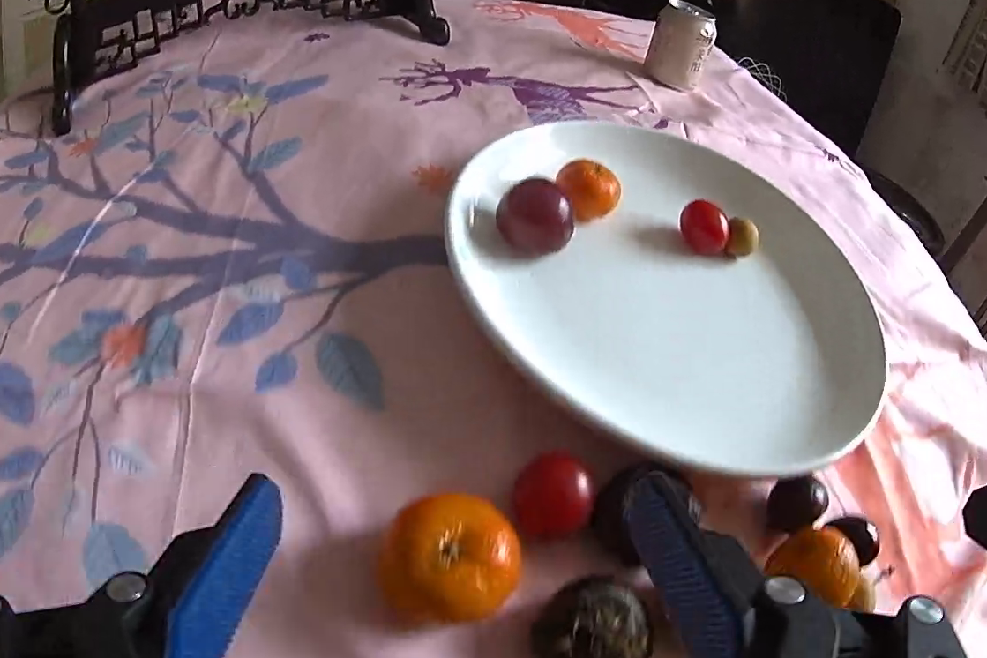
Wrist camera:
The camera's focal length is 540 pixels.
From where the camera stands, is the mandarin or the tomato closer?

tomato

The small tan longan and the drink can: which is further from the camera?

drink can

How far away does the white plate sit from the point where this was shot? Use centimetres.

24.0

Jaw opening for the dark red plum? Use centimetres.

3.7

